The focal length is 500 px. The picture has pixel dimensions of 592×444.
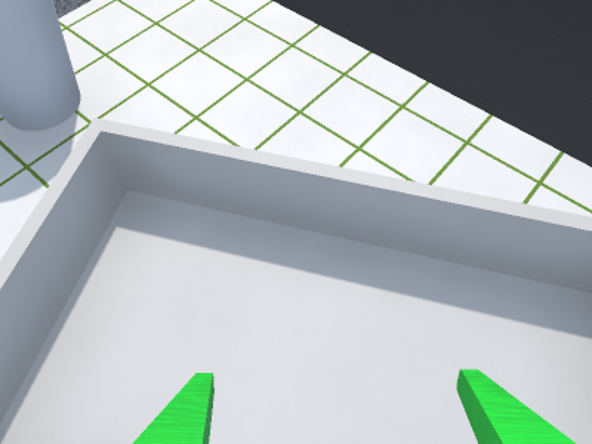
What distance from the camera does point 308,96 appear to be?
1.056ft

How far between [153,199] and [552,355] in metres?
0.212

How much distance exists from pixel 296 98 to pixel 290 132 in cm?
3.0

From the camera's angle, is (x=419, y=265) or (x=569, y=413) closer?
(x=569, y=413)

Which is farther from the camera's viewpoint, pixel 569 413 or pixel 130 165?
pixel 130 165

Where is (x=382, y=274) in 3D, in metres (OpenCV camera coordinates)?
(0.043, 0.026, 0.251)

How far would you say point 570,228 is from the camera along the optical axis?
0.211m

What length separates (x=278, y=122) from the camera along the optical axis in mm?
310

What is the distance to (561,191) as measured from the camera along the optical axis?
28.3cm

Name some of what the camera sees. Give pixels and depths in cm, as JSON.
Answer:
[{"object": "bin", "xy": [307, 324], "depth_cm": 23.6}]

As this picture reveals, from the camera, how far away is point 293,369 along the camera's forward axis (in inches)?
8.85

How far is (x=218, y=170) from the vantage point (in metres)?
0.239

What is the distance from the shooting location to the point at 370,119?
1.023ft

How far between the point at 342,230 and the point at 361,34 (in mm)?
1585

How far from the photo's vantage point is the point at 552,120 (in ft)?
4.864

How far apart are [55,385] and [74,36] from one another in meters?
0.252

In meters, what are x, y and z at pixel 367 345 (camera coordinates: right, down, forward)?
(0.033, 0.057, 0.231)
